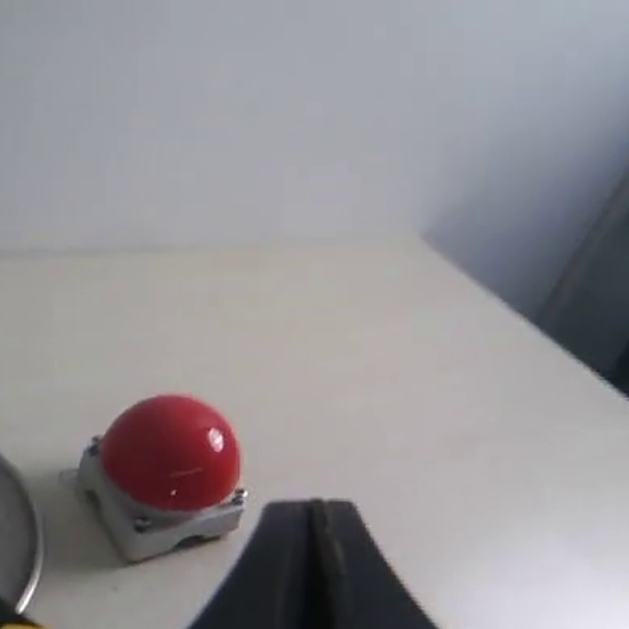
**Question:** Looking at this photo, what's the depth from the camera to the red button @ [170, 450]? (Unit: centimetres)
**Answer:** roughly 48.2 cm

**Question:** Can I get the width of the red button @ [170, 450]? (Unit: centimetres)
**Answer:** roughly 8.5 cm

